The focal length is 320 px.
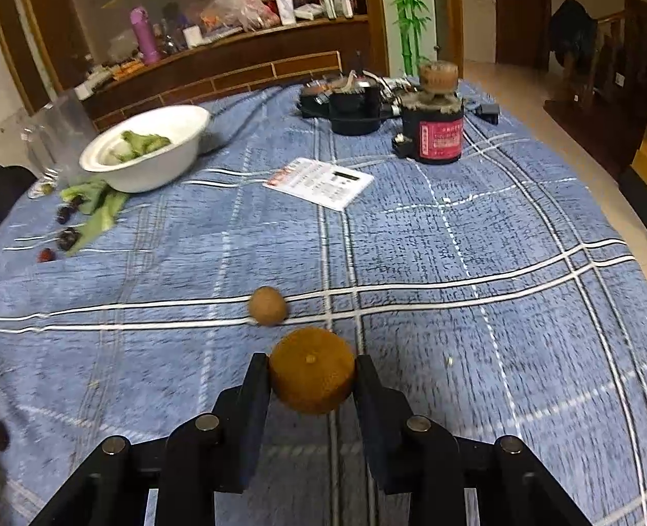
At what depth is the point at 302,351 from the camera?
106 mm

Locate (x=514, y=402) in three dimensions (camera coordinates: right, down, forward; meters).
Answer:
(0.094, 0.065, 0.121)

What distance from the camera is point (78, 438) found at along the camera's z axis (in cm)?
12.7

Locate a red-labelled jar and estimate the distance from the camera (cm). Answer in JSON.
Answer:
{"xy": [433, 127], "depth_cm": 23.8}

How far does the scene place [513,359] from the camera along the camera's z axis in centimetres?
13.6

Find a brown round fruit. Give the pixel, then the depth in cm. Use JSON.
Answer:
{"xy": [311, 370], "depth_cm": 10.2}

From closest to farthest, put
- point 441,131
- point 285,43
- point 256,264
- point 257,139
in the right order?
point 256,264 → point 441,131 → point 257,139 → point 285,43

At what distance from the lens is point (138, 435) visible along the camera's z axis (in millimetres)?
132

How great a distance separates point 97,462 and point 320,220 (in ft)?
0.66

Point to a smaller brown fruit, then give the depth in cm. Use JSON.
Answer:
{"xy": [268, 305], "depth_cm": 16.1}

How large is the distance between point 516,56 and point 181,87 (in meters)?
4.41

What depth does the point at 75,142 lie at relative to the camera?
31.4 centimetres

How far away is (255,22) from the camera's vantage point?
2.377 ft

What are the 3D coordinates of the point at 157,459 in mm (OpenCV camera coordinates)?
(-41, 48, 59)

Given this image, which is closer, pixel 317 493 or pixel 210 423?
pixel 210 423

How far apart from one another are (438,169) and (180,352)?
0.799ft

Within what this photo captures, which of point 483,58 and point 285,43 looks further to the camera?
point 483,58

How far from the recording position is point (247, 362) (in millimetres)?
158

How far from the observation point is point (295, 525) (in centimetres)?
9.9

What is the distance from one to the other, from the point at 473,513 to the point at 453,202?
0.20 m

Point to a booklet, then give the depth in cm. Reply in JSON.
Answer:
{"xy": [320, 181], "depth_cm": 26.3}
